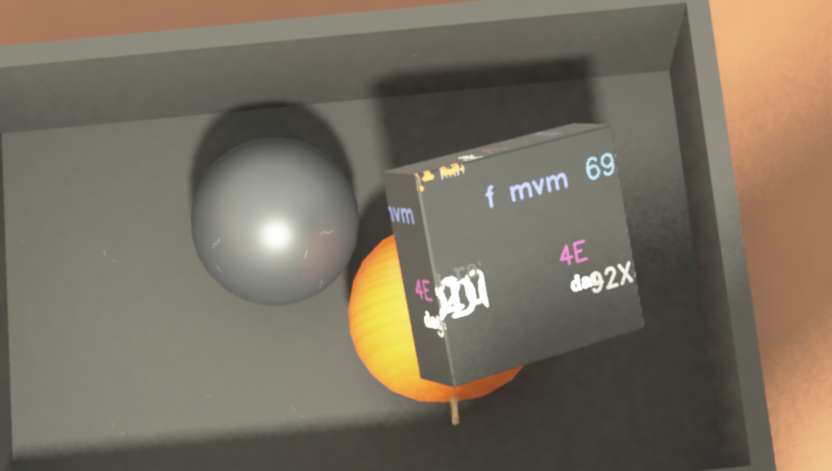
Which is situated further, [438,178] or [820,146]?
[820,146]

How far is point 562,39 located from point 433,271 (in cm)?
14.4

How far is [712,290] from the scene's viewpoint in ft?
2.62

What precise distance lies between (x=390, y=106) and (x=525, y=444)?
154mm

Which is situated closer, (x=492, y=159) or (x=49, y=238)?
(x=492, y=159)

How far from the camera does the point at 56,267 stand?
847 mm

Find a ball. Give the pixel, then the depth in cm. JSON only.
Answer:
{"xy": [275, 221], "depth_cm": 78.3}

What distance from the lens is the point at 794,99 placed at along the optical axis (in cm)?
86.3

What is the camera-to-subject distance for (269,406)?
828 millimetres

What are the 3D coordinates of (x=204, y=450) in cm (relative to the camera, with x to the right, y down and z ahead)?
(-8.5, 8.6, 82.3)

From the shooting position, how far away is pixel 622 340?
2.730ft

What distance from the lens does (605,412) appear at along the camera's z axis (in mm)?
824

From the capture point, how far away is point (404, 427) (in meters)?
0.82

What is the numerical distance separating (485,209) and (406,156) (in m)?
0.13

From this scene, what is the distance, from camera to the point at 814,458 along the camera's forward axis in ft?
2.69

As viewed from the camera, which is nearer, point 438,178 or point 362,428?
point 438,178

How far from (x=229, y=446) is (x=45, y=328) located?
0.09m

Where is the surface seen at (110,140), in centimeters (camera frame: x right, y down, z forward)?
(-12.8, -4.0, 86.3)
